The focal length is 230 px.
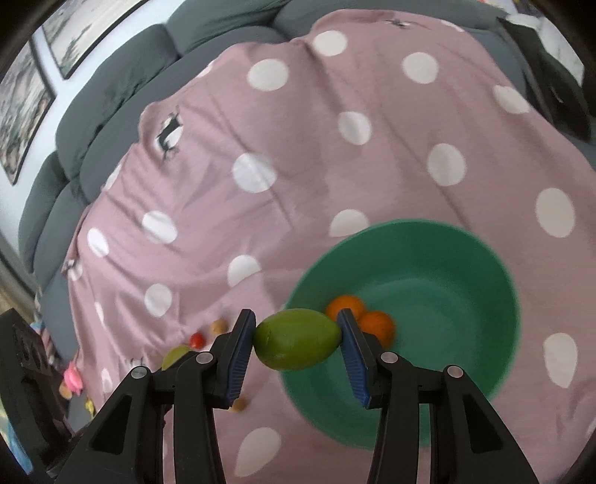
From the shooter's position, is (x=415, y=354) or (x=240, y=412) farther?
(x=240, y=412)

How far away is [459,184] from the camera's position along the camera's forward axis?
0.27 meters

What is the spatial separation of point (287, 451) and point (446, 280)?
9.44 inches

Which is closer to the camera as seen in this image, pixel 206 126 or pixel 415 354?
pixel 415 354

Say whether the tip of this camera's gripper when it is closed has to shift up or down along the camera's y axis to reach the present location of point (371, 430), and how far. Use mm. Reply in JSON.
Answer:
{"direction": "down", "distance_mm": 114}

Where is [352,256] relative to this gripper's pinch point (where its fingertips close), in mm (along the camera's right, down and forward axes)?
(58, -34, 114)

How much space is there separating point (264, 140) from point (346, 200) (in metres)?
0.17

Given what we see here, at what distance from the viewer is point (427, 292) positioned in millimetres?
223

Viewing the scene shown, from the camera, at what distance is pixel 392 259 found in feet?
0.79

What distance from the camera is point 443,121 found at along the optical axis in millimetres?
263

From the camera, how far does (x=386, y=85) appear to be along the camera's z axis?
0.975ft

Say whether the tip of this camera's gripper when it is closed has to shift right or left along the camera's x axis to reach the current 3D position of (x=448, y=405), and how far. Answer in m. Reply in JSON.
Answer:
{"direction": "right", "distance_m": 0.048}

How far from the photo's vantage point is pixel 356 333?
0.312ft

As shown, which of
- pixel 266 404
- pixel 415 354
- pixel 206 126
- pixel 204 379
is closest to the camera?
pixel 204 379

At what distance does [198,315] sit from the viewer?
1.199 ft

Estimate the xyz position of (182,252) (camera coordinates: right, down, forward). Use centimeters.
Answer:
(-21.3, -0.4, 38.9)

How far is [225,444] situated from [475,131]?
0.56 meters

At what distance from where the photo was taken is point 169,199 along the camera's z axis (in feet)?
1.12

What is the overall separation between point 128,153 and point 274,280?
403mm

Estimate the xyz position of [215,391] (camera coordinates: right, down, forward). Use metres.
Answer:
(-0.028, 0.046, 0.064)

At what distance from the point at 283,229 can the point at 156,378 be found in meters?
0.35

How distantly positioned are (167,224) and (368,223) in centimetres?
34.8

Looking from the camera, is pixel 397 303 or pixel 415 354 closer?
pixel 415 354

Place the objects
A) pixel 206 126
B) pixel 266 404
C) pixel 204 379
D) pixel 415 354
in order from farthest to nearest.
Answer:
pixel 206 126 > pixel 266 404 > pixel 415 354 > pixel 204 379

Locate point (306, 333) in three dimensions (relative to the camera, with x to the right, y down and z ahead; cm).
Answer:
(0.4, 3.6, 10.0)

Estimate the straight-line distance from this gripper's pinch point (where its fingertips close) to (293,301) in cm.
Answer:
9.2

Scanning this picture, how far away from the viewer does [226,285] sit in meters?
0.41
